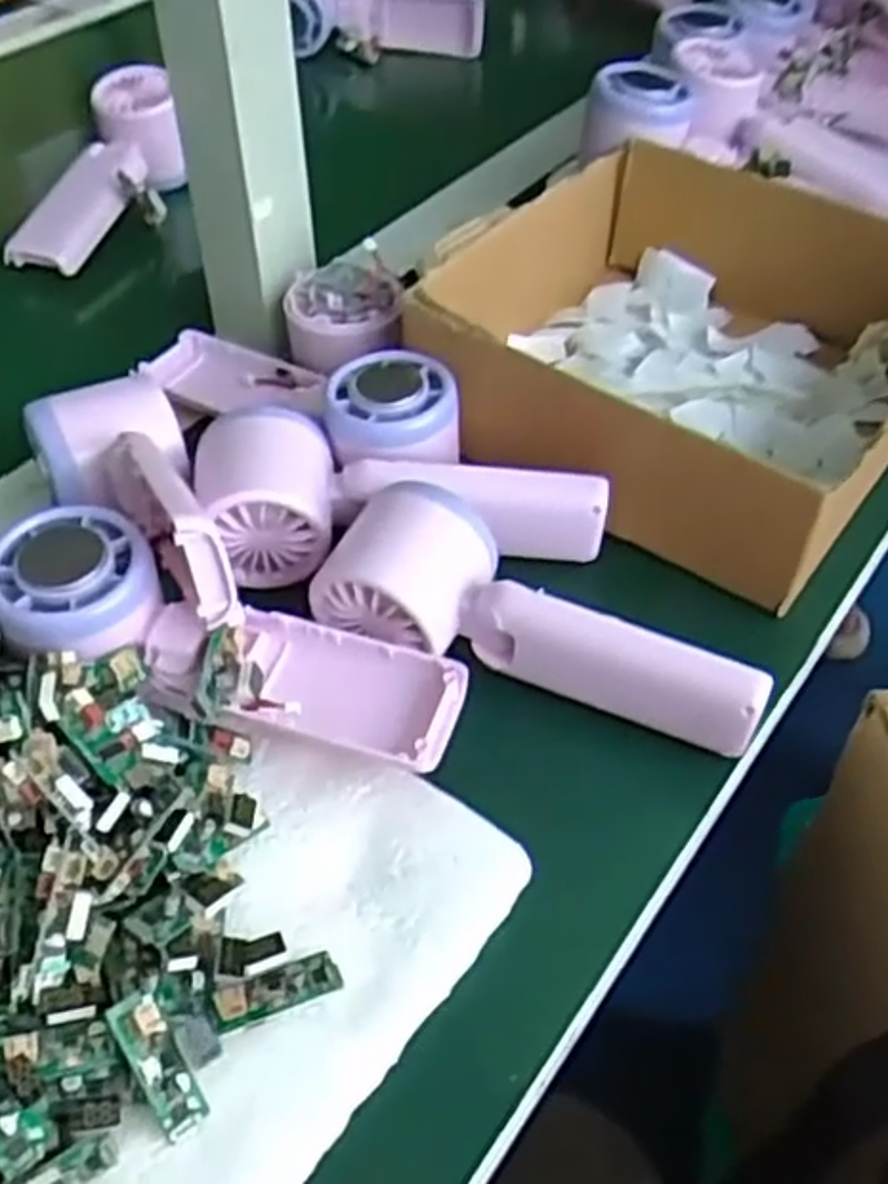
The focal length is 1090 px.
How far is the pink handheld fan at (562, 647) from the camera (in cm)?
39.7
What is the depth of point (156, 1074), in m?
0.295
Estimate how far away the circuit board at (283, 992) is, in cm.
32.0
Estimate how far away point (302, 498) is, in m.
0.423
